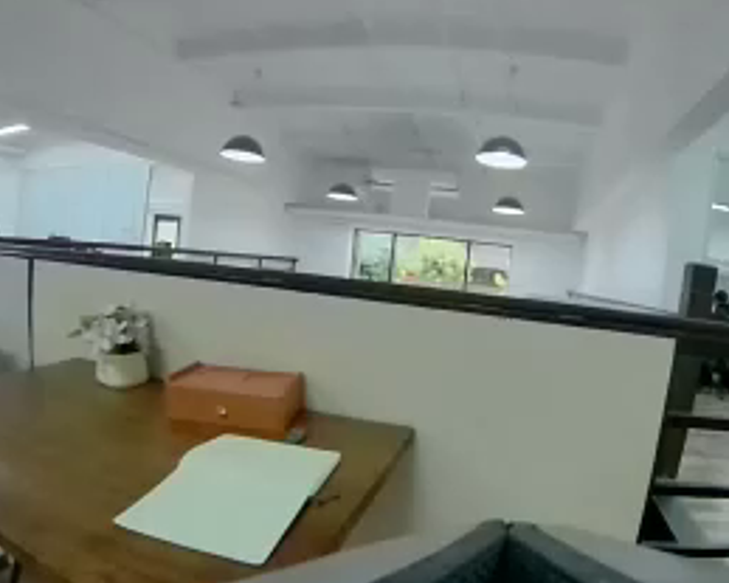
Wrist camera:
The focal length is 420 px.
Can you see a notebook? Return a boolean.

True

